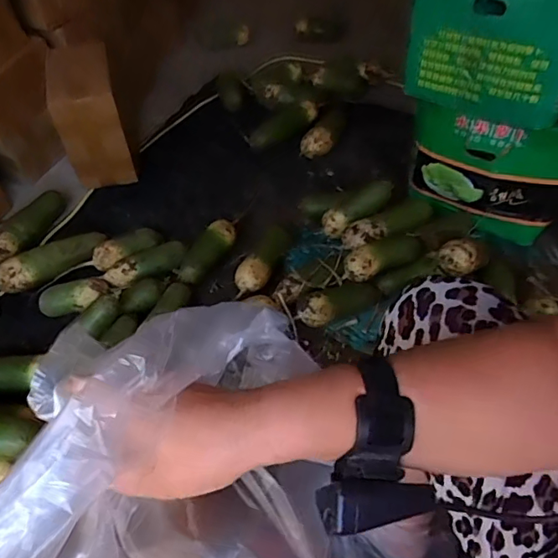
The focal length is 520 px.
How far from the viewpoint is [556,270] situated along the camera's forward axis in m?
1.030

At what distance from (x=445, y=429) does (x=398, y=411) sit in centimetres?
3.3

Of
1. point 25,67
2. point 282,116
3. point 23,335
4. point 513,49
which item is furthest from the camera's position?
point 282,116

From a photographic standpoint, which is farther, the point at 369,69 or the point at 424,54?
the point at 369,69

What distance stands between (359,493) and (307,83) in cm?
118.3

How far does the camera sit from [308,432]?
0.314 metres

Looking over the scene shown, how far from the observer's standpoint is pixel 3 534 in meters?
0.215

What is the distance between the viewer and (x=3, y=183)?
1.264m

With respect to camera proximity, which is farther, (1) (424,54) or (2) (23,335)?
(2) (23,335)

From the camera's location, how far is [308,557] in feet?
1.185

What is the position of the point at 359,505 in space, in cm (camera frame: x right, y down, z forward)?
(4.7, 13.6, 30.8)

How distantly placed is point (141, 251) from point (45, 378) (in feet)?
2.304

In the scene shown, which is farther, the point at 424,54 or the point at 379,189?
the point at 379,189

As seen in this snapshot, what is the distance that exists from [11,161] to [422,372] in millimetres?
1204

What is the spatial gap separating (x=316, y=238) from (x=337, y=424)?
820 millimetres

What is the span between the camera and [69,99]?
3.451 feet

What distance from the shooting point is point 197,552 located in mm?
331

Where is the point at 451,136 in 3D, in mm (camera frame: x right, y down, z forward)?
(312, -259, 990)

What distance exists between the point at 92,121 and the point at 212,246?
0.377m

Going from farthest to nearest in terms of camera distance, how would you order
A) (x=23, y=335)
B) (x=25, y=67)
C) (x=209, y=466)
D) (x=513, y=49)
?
(x=25, y=67), (x=23, y=335), (x=513, y=49), (x=209, y=466)

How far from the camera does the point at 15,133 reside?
3.803 ft

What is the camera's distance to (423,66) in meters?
0.907

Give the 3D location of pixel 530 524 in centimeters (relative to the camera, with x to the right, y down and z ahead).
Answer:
(20.8, 20.5, 43.6)
